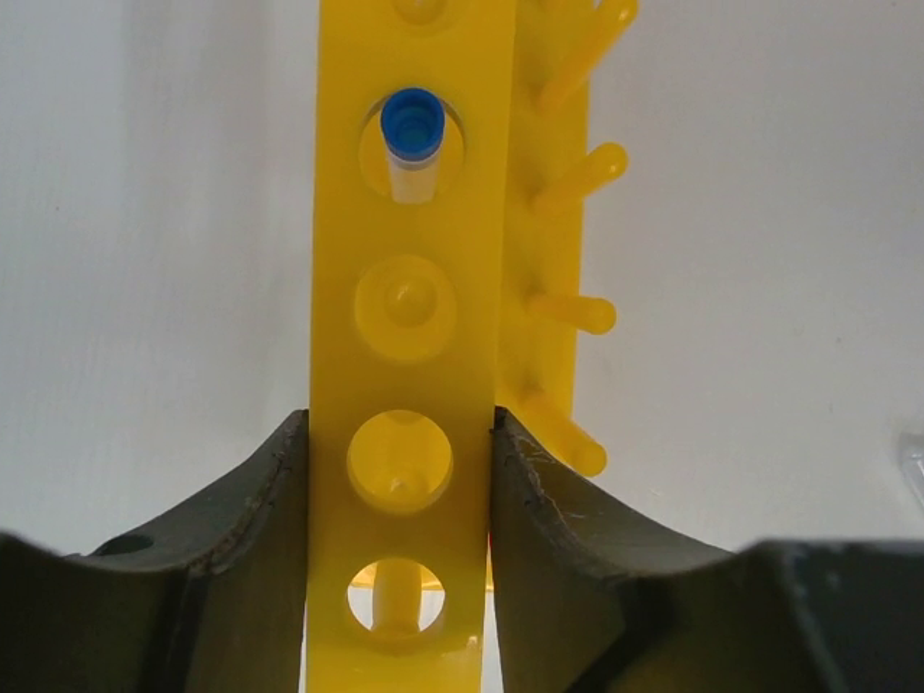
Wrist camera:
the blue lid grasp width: 1.1 cm
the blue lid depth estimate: 10.6 cm
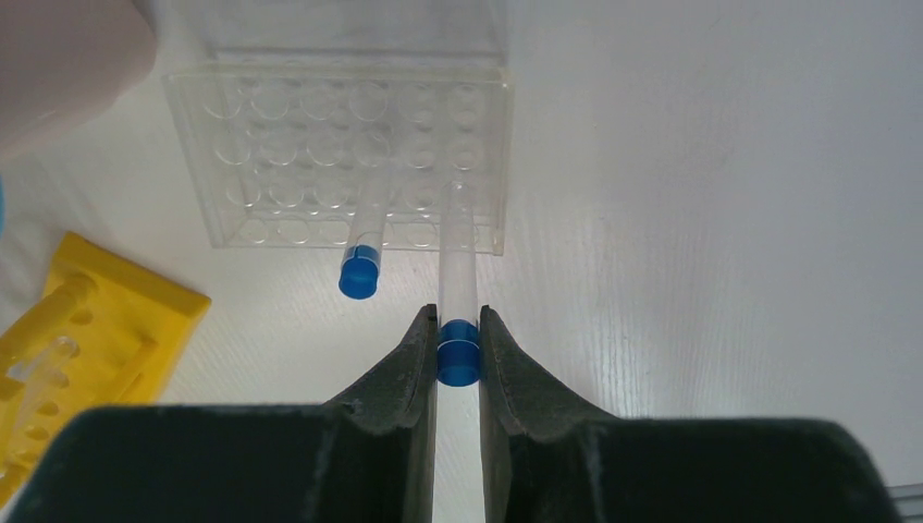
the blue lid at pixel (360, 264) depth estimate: 15.9 cm
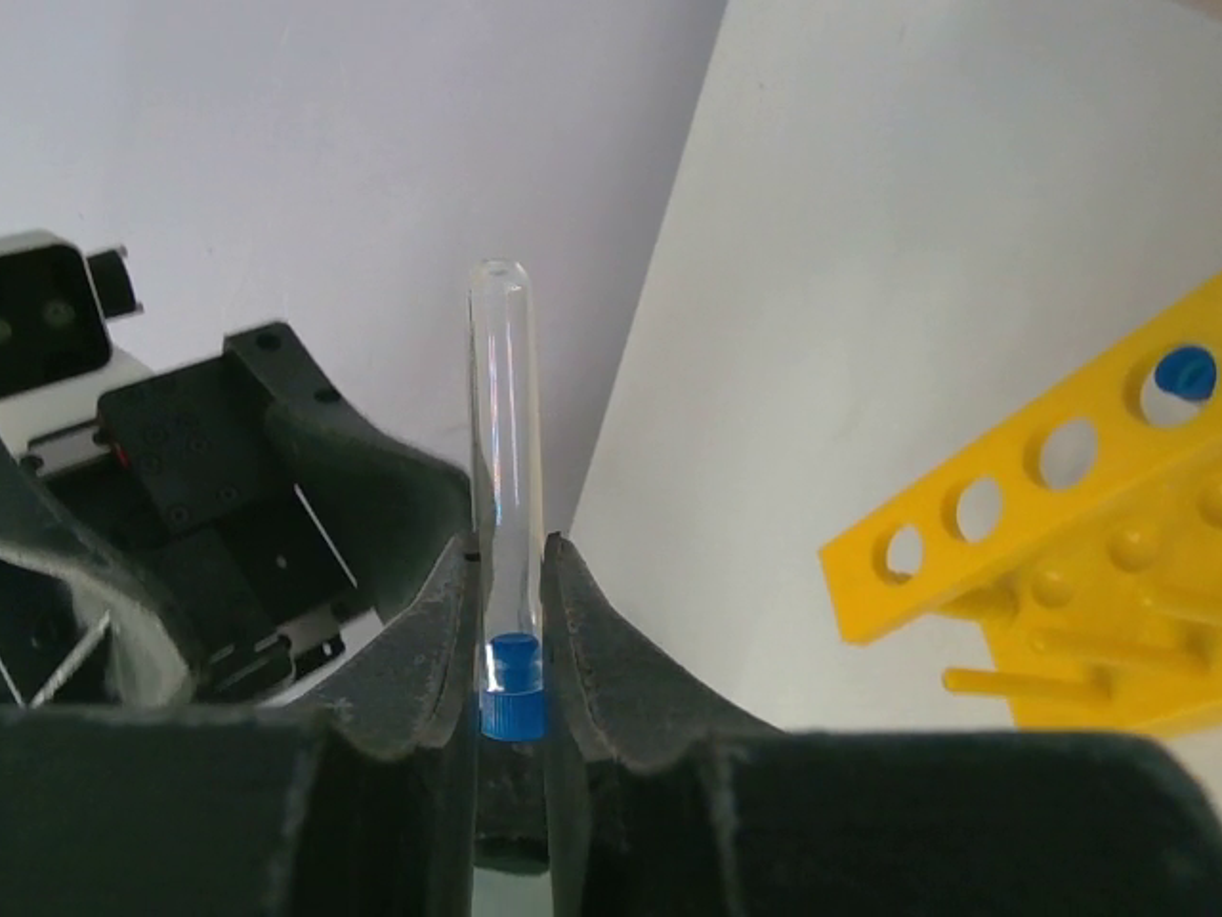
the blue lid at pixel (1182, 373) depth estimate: 20.1 cm
